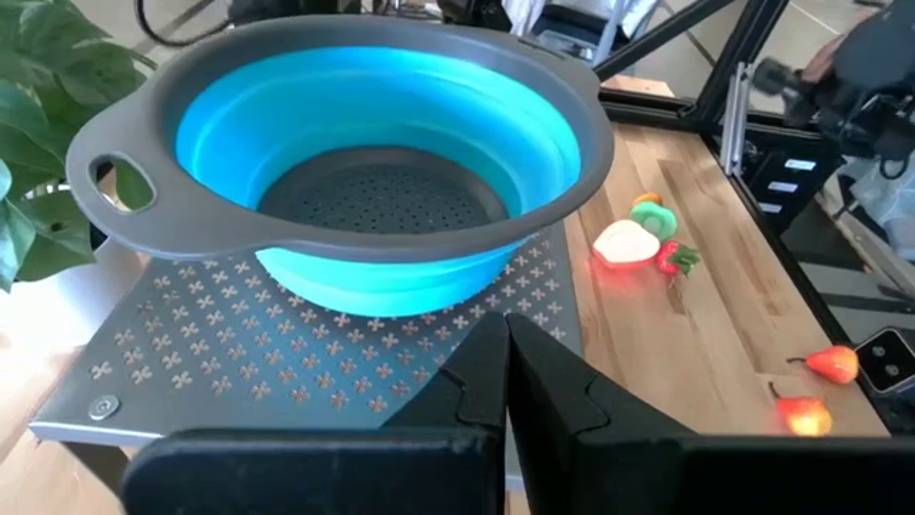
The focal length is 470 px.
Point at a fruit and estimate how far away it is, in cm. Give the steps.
Pixel: (678, 258)
Edge pixels: (659, 251), (691, 267)
Size in pixels = √((691 - 659)² + (267 - 251)²) = 36 px
Real size ≈ 3.7 cm
Depth = focal length · real size / size in pixels = 470 · 3.7 / 36 = 48.3 cm
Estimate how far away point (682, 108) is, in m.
0.774
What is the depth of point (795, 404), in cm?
38.0
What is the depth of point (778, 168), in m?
0.792
